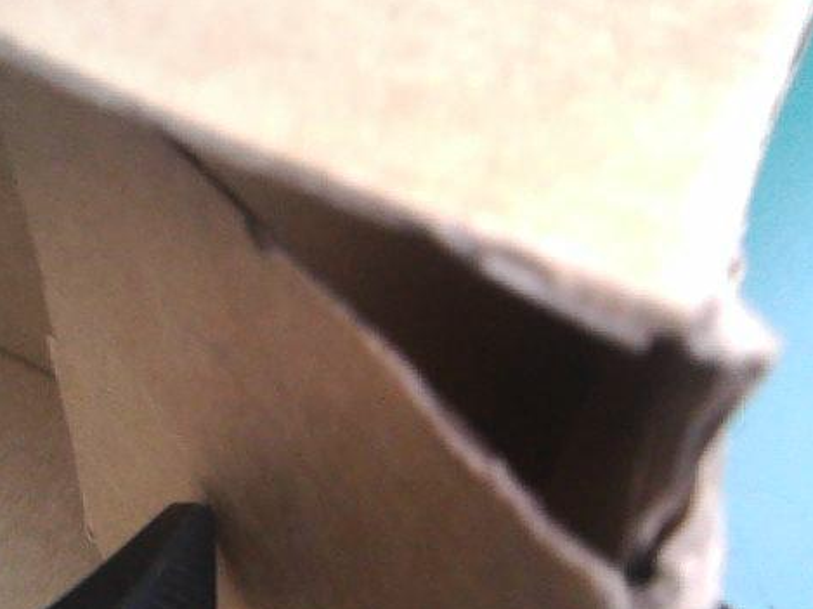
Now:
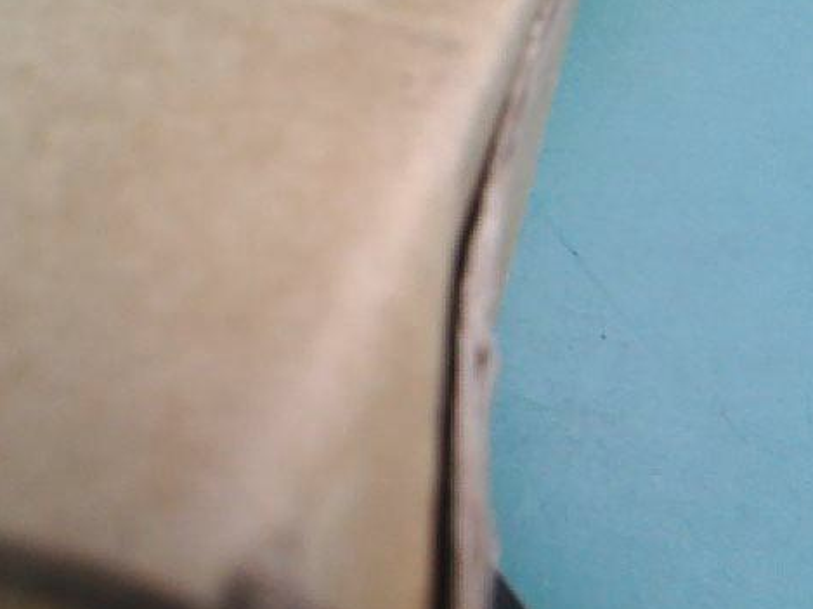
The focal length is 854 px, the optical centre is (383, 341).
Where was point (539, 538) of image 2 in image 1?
out of view
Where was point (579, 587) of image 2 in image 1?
out of view
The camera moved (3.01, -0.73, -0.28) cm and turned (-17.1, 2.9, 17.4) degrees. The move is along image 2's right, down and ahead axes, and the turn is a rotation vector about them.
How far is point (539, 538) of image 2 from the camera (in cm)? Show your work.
Match in image 1: out of view, so can't triangulate
Depth ≈ 23.9 cm
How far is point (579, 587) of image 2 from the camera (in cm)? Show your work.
Match in image 1: out of view, so can't triangulate
Depth ≈ 23.6 cm
